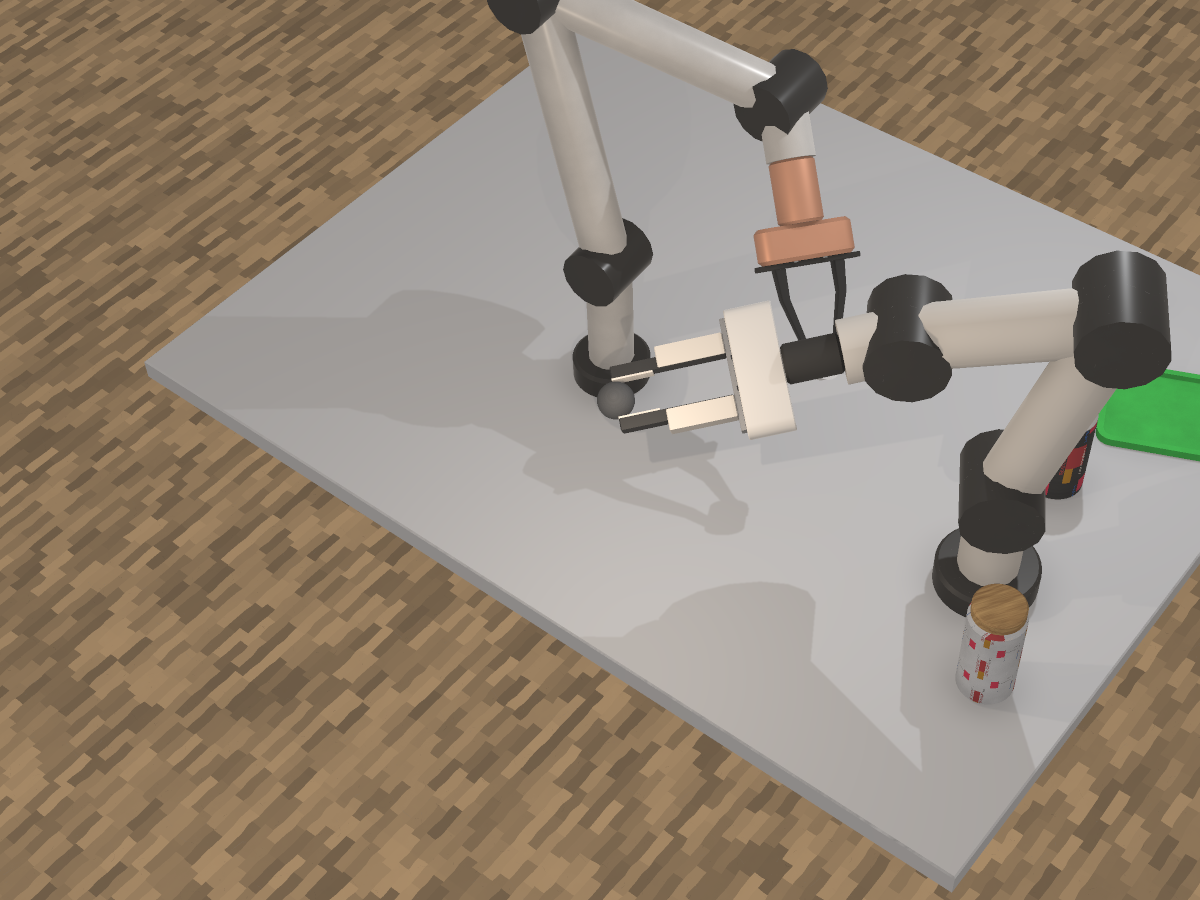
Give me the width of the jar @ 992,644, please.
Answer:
0.06 m.
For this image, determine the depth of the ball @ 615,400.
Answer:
2.02 m.
